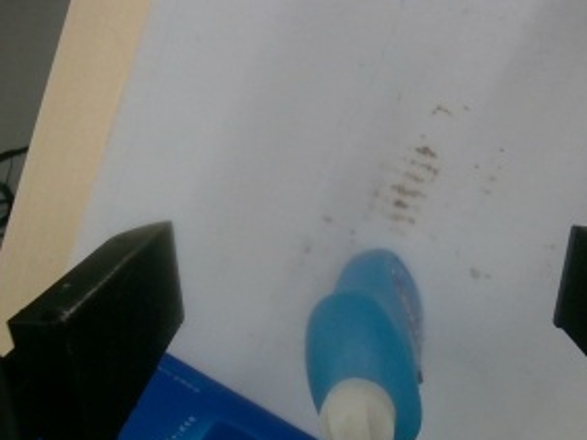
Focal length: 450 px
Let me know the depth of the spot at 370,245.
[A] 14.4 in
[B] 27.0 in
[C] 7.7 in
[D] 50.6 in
[A]
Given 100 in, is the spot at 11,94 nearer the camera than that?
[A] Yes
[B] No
[A]
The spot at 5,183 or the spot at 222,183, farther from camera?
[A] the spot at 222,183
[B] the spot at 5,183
[B]
